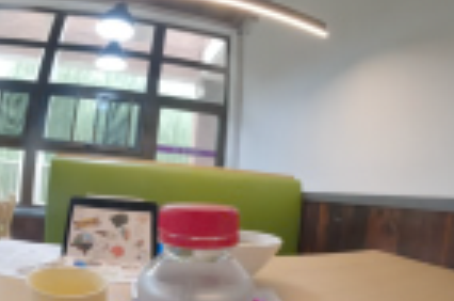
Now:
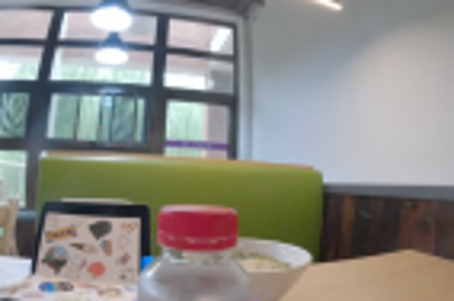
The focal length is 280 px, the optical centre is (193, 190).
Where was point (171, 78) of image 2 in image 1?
[164, 85]
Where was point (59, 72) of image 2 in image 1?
[57, 74]
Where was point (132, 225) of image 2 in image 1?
[145, 218]
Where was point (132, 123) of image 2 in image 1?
[126, 127]
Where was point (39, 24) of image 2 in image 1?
[41, 25]
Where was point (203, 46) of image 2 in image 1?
[196, 56]
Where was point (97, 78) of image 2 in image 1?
[93, 82]
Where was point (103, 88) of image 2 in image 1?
[100, 92]
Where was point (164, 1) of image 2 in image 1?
[163, 11]
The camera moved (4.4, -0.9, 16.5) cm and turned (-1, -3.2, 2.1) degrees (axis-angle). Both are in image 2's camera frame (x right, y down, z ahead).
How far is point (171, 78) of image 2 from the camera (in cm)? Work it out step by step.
Match in image 1: (164, 85)
Lens distortion: too large to triangulate
Depth by eye ≈ 304.3 cm
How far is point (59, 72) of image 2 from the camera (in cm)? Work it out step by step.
Match in image 1: (57, 74)
Lens distortion: too large to triangulate
Depth by eye ≈ 267.9 cm
